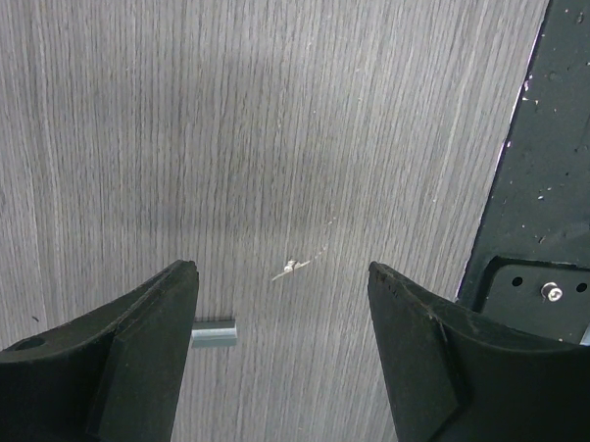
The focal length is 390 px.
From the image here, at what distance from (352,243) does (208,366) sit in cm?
11.2

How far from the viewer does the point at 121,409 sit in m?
0.079

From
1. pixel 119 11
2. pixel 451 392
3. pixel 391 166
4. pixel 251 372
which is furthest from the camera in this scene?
pixel 251 372

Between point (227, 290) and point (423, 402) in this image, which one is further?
point (227, 290)

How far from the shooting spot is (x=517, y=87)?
0.620 ft

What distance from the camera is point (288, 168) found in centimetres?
19.2

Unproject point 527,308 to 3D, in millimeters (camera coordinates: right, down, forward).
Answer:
(139, 52, 229)

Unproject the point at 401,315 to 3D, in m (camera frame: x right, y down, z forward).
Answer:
(0.030, 0.026, 0.108)

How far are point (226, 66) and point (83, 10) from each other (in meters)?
0.064

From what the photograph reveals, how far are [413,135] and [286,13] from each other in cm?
8.3

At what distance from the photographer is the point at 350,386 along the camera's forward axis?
240mm

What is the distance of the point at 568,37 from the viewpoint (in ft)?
0.602

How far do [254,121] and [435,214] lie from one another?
0.107 metres

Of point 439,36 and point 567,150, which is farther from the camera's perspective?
point 567,150

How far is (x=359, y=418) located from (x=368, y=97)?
0.200m

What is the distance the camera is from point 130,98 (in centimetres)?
17.5

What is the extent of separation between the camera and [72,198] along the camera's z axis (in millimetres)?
187

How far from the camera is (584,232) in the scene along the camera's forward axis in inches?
8.58

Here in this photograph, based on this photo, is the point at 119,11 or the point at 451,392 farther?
the point at 119,11

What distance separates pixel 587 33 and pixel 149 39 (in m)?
0.204

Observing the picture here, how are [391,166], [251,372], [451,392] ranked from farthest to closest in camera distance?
[251,372] > [391,166] > [451,392]

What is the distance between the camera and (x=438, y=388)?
8.3cm

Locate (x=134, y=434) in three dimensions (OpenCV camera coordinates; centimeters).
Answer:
(-3.7, 4.9, 8.7)
